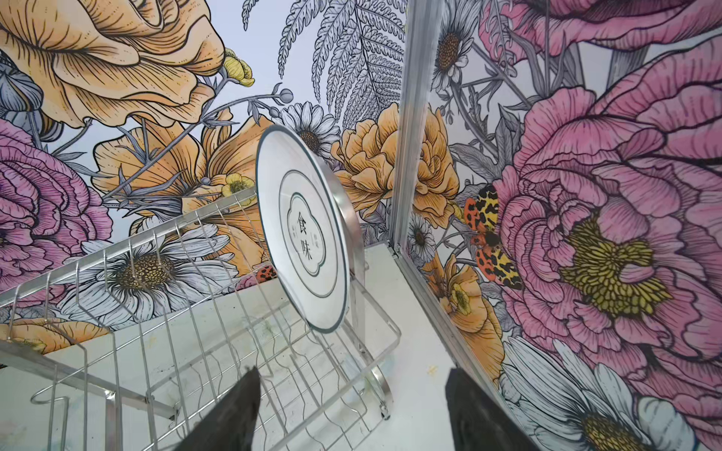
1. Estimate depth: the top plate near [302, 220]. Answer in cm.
About 24.1 cm.
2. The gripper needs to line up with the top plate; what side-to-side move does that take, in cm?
4.7 cm to the left, approximately.
